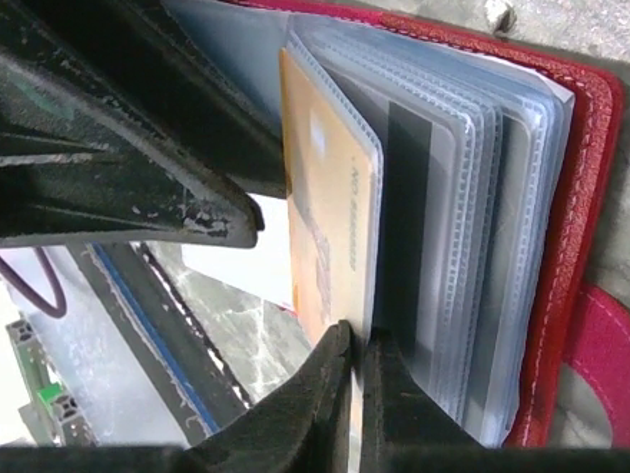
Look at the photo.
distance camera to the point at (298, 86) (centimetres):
14.9
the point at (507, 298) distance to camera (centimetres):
11.9
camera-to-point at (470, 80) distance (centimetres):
11.2
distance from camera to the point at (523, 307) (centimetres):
11.9
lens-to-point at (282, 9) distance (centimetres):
16.1
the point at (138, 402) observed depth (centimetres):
48.4
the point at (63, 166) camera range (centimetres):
15.7
